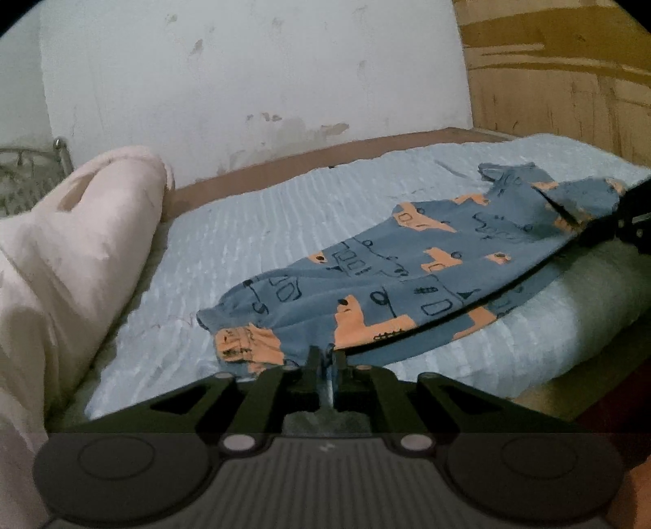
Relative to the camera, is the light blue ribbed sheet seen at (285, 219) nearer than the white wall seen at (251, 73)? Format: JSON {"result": true}
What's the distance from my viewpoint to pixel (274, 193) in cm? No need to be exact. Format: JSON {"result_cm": 60}
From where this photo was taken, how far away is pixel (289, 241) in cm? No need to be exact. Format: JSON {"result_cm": 39}
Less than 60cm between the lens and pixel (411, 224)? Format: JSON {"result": true}
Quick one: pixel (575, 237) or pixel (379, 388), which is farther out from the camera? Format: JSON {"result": "pixel (575, 237)"}
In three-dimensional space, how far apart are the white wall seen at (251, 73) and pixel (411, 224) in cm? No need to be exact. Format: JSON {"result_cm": 135}
